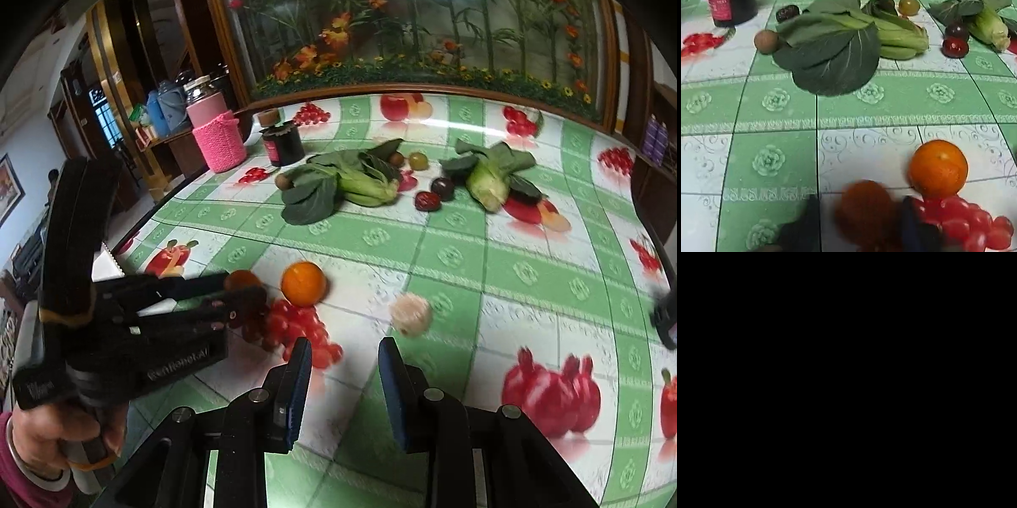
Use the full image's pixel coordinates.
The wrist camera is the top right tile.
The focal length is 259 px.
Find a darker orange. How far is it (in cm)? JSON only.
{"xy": [864, 218], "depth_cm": 11.0}
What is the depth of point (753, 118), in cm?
17.1
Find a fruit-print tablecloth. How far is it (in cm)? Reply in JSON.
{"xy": [777, 102], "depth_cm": 18.1}
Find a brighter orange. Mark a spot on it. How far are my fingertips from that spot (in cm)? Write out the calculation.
Where the fingertips would meet: at (858, 209), depth ≈ 13.1 cm
Brighter orange: at (937, 168), depth ≈ 12.7 cm
Forward = object depth - fingertip depth = 12.7 - 13.1 = -0.4 cm
Right of the fingertips ≈ 4.1 cm
Down from the fingertips ≈ -2.1 cm
Total distance = √(forward² + right² + down²) = √((-0.4)² + 4.1² + (-2.1)²) = 4.6 cm
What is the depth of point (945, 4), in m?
0.26
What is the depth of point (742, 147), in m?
0.16
